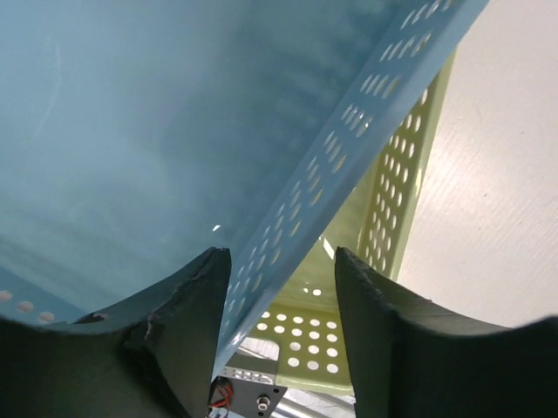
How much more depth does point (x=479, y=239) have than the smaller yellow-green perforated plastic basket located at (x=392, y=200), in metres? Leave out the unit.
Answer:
0.060
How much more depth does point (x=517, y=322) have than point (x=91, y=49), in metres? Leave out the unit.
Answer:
0.077
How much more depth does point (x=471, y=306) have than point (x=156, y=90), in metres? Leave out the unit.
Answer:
0.070
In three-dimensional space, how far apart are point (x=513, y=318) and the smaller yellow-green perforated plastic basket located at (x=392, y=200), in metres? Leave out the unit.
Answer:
0.187
